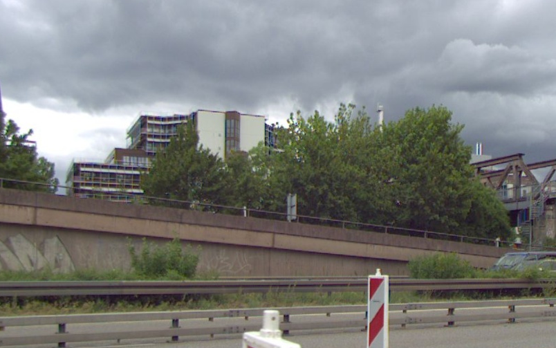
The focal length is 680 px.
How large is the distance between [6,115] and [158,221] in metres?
15.2

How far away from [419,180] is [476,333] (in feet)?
123

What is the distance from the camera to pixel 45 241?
87.5ft

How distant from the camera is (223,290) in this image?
17.4m

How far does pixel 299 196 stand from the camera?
4442 cm

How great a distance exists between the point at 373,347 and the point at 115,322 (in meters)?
7.35

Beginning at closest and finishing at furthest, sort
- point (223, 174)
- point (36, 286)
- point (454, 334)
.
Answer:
1. point (454, 334)
2. point (36, 286)
3. point (223, 174)

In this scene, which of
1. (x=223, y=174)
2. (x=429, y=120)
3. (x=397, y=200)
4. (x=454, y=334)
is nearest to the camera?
(x=454, y=334)

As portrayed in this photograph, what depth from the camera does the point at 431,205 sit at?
48.7 meters

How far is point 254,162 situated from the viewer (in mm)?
51790

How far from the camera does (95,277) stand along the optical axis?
1538 cm

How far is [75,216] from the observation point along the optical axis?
26.9m

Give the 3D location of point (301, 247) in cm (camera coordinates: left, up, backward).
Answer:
(-111, -330, -3182)

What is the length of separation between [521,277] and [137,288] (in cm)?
1258

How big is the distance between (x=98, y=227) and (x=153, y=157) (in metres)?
14.5

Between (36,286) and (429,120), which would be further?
(429,120)

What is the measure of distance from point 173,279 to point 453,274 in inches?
343

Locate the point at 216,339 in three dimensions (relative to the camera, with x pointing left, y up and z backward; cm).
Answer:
(102, -263, -1115)

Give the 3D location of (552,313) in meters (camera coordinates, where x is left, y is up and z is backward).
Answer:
(-6.64, -3.21, -15.82)

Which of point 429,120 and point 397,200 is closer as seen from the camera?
point 429,120

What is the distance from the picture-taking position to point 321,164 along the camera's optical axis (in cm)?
4511

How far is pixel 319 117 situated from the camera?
5302cm

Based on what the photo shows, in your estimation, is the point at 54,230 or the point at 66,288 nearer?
the point at 66,288
